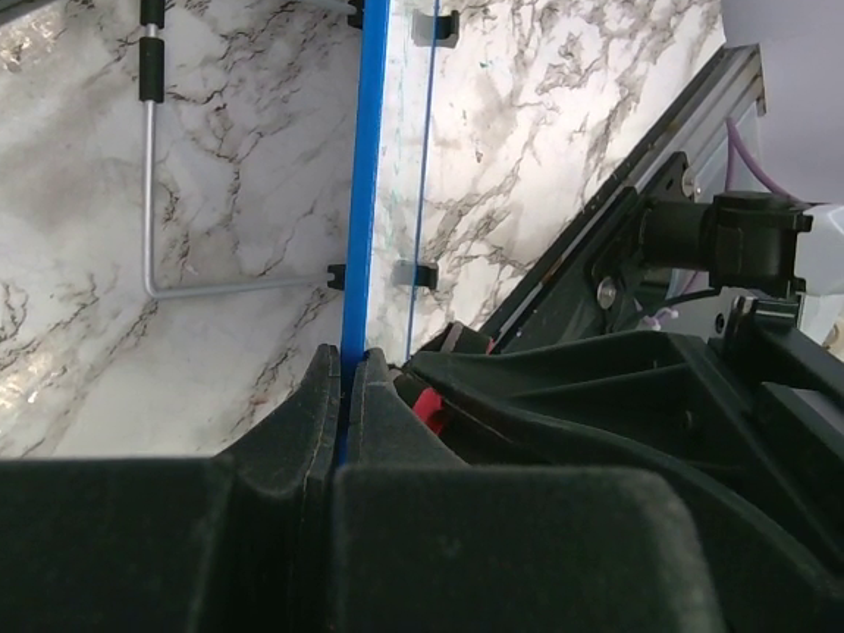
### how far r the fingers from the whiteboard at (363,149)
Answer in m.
0.053 meters.

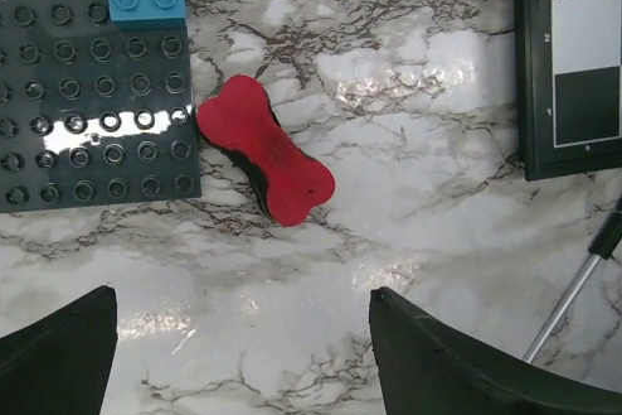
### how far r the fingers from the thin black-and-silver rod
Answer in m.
0.242 meters.

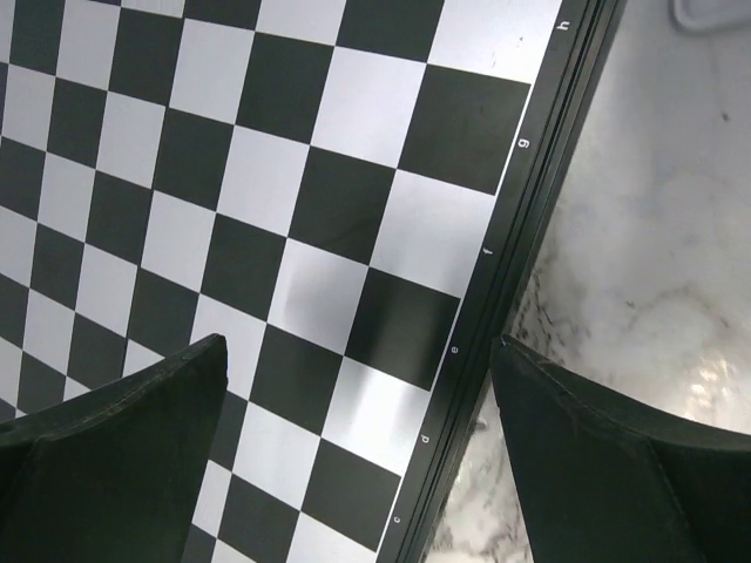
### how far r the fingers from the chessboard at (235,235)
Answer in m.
0.083 meters.

